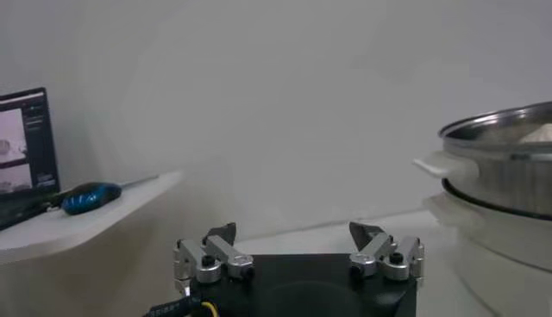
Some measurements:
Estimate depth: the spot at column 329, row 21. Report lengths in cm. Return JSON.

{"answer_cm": 59.9}

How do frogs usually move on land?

Frogs usually move on land by hopping or jumping with their strong back legs.

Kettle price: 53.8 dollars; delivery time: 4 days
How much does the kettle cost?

53.8 dollars

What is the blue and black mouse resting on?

a white surface

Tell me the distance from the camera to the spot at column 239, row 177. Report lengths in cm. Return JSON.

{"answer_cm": 67.8}

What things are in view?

laptop, mouse, shelf, pot, gripper

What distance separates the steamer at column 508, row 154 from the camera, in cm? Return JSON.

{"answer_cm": 26.4}

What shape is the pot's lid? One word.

round

